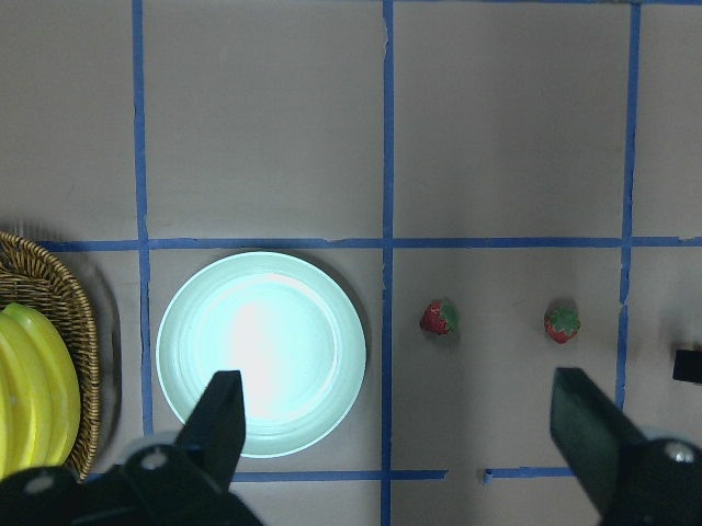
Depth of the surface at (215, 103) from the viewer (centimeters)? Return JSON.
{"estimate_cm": 49.2}

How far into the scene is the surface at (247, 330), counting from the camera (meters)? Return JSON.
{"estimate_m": 0.501}

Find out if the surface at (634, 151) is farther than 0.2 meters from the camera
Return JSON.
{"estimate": true}

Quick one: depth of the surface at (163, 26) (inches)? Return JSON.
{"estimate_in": 19.1}

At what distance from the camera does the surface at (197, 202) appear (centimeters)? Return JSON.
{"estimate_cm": 49.8}

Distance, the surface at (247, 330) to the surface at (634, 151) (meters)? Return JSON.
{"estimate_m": 0.421}

